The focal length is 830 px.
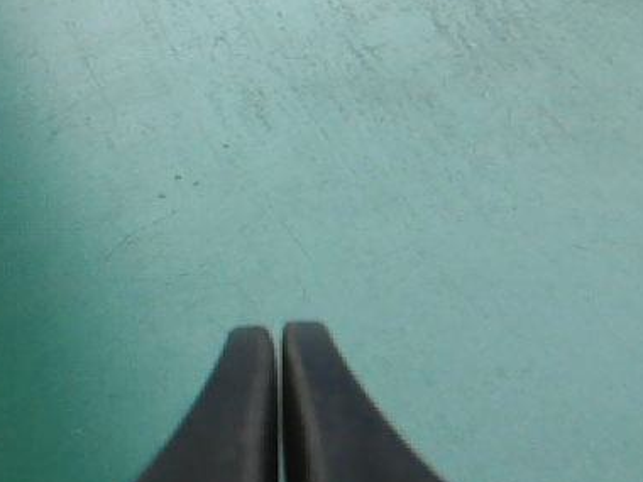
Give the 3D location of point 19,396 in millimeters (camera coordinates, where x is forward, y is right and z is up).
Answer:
(314, -113, -58)

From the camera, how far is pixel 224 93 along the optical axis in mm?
434

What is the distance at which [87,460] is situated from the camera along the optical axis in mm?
295

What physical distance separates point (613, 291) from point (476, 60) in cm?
16.0

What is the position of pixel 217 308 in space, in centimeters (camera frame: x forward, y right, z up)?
(33.7, -4.2, -2.7)

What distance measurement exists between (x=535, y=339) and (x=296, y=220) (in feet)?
0.362

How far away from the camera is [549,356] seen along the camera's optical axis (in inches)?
12.37

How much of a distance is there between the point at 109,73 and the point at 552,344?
277 millimetres

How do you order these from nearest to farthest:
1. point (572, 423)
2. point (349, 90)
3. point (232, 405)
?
point (232, 405) < point (572, 423) < point (349, 90)

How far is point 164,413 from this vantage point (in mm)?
306

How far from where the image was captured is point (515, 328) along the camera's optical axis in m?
0.323

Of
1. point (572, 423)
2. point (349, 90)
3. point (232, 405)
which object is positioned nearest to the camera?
point (232, 405)

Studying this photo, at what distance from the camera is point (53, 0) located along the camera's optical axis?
513 mm

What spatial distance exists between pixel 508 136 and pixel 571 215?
2.19 inches

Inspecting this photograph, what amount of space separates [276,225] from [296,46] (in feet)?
0.458

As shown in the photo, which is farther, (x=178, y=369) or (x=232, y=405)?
(x=178, y=369)

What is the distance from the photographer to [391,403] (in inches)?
11.96

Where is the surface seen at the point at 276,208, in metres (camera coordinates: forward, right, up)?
(0.373, -0.020, 0.014)

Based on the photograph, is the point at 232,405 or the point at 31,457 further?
the point at 31,457

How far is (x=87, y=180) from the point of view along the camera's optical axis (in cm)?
39.4

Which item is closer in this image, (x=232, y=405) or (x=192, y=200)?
(x=232, y=405)

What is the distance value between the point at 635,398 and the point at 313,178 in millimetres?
160

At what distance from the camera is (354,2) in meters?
0.487
